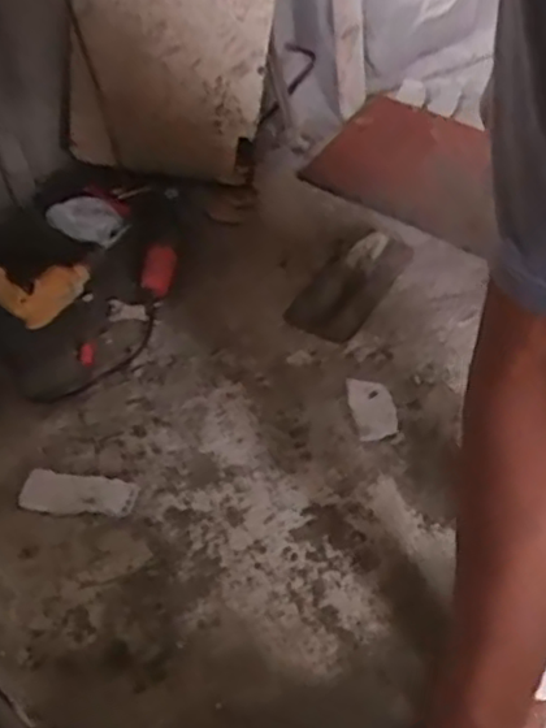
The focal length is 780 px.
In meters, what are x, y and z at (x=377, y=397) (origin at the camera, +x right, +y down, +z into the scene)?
(0.196, 0.062, 1.442)

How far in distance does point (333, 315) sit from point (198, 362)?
0.936 ft

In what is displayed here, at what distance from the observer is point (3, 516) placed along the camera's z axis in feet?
4.404

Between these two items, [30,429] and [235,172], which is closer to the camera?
[30,429]

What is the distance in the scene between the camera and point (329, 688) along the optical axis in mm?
1127

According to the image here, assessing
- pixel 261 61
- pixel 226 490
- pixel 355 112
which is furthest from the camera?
pixel 355 112

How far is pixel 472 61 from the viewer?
2175 mm

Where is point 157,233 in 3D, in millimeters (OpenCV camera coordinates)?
(-234, -266, 1635)

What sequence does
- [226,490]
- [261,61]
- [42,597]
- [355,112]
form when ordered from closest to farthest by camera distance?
[42,597]
[226,490]
[261,61]
[355,112]

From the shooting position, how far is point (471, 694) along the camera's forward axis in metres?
0.373

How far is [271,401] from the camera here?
58.09 inches

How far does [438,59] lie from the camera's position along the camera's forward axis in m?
2.164

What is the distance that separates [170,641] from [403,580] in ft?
1.239

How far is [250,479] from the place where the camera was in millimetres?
1384

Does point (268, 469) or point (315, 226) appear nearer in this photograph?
point (268, 469)

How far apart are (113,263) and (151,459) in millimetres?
425

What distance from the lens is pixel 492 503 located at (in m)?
0.367

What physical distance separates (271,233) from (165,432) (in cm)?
57.0

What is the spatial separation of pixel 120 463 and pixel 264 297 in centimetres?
49.5

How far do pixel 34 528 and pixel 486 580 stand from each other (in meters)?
1.073

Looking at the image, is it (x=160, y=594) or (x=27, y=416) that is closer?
(x=160, y=594)

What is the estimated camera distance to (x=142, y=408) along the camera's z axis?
57.18 inches

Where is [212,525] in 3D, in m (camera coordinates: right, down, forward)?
(-0.103, 0.278, 1.322)
